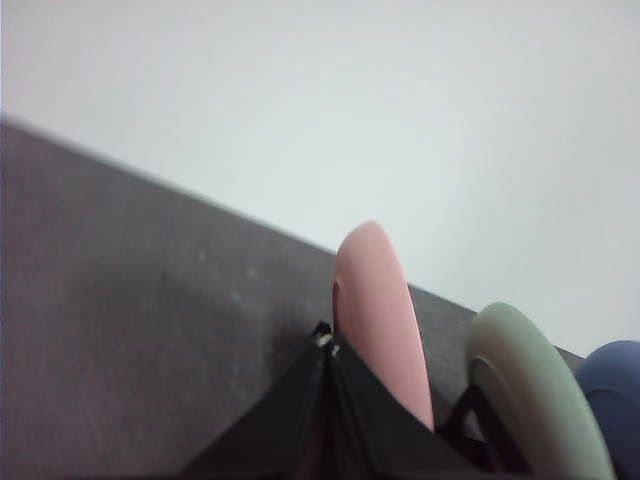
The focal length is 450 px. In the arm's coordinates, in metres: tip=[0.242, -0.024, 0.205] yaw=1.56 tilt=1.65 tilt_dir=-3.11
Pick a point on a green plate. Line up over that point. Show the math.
Green plate: at (535, 391)
Going straight down, the gripper lands: below the picture
Offset right in the picture ≈ 0.174 m
Offset up in the picture ≈ 0.153 m
Picture right, in the arm's axes = (cos(yaw), sin(yaw)) = (cos(1.56), sin(1.56)) = (0.011, 1.000)
Picture up, in the arm's axes = (-sin(yaw), cos(yaw)) = (-1.000, 0.011)
Move = offset right · picture right + offset up · picture up = 0.174 · (0.011, 1.000) + 0.153 · (-1.000, 0.011) = (-0.151, 0.176) m
Goal = tip + move = (0.242, -0.024) + (-0.151, 0.176) = (0.091, 0.152) m
Distance to move = √((-0.151)² + 0.176²) = 0.232 m
Already lined up (within 0.02 m)? 0.232 ≥ 0.02, so no
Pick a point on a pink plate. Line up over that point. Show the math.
Pink plate: at (380, 315)
Going straight down, the gripper lands: below the picture
Offset right in the picture ≈ 0.046 m
Offset up in the picture ≈ 0.119 m
Picture right, in the arm's axes = (cos(yaw), sin(yaw)) = (cos(1.56), sin(1.56)) = (0.011, 1.000)
Picture up, in the arm's axes = (-sin(yaw), cos(yaw)) = (-1.000, 0.011)
Move = offset right · picture right + offset up · picture up = 0.046 · (0.011, 1.000) + 0.119 · (-1.000, 0.011) = (-0.118, 0.047) m
Goal = tip + move = (0.242, -0.024) + (-0.118, 0.047) = (0.124, 0.023) m
Distance to move = √((-0.118)² + 0.047²) = 0.127 m
Already lined up (within 0.02 m)? 0.127 ≥ 0.02, so no
